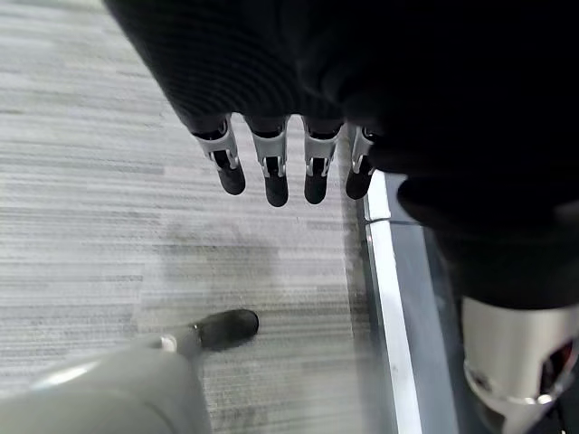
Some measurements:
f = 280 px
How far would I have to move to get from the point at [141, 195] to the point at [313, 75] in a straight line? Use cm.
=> 56.0cm.
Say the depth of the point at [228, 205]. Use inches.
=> 22.6in.
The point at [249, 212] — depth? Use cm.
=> 58.1cm.
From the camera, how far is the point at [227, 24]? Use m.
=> 0.062m.
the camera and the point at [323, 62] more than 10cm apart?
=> No.
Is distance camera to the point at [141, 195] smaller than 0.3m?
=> No.
